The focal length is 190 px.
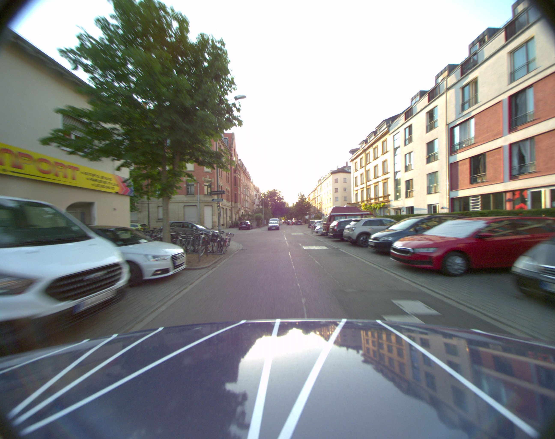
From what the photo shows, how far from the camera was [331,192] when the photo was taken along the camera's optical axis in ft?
208

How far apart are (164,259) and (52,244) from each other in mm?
2219

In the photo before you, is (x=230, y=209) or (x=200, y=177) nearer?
(x=200, y=177)

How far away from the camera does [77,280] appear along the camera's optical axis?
2.50 metres

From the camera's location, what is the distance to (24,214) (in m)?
3.03

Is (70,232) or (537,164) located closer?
(70,232)

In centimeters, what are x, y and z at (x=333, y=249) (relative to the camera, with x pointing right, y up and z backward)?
(301, -154, -1070)

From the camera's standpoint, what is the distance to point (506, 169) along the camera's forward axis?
581 inches

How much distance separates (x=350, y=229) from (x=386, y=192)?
83.9 ft

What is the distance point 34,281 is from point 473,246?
805cm

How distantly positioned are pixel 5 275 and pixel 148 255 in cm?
286

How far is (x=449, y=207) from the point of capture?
1960 centimetres

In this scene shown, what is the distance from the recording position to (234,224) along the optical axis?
132 feet

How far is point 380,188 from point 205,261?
33335 mm

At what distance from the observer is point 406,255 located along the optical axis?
5.45m

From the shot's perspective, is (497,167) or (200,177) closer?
(497,167)

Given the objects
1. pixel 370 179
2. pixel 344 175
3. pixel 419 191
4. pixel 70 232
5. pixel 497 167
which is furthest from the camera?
pixel 344 175

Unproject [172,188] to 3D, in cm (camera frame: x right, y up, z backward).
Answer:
(-440, 137, -812)

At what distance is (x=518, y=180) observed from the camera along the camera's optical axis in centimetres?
1402

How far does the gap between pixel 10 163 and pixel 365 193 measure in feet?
137

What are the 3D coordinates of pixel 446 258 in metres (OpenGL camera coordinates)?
(4.15, -0.90, -4.82)

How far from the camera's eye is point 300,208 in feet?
195

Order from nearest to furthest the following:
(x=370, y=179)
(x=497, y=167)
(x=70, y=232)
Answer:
(x=70, y=232), (x=497, y=167), (x=370, y=179)
